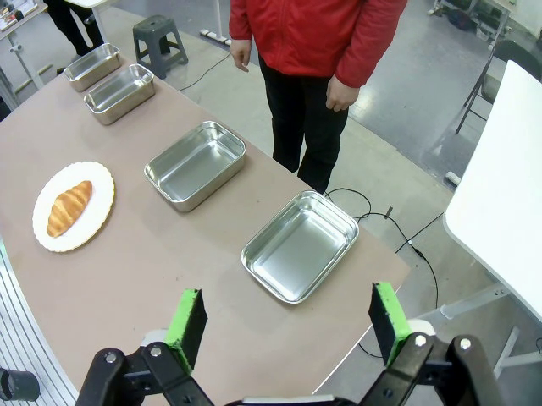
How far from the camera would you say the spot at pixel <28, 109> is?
0.755 m
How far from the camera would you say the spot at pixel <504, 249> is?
0.542 m
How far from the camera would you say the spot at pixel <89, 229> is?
0.541 m
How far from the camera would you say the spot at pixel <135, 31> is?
1.817 m
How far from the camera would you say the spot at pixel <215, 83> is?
2.115 m
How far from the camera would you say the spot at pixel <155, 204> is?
0.584 m
